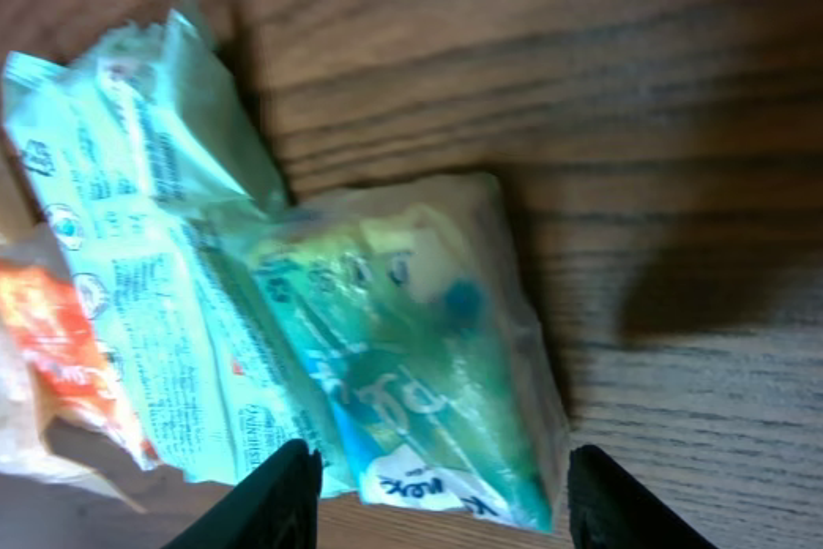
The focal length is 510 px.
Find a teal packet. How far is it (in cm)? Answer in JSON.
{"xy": [385, 268], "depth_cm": 8.9}
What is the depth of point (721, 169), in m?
0.085
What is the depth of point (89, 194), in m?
0.125
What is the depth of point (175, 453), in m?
0.141
